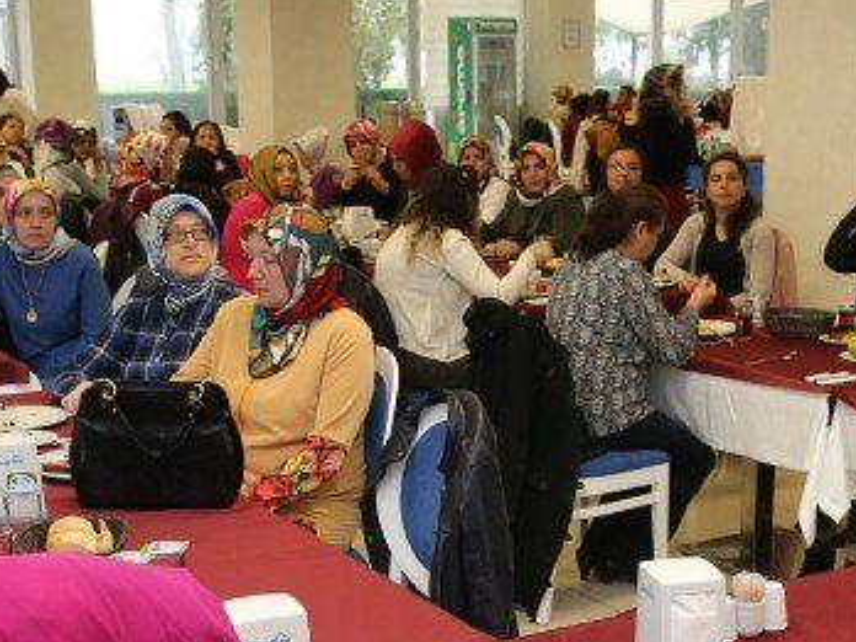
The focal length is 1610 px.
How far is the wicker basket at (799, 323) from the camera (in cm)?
555.9
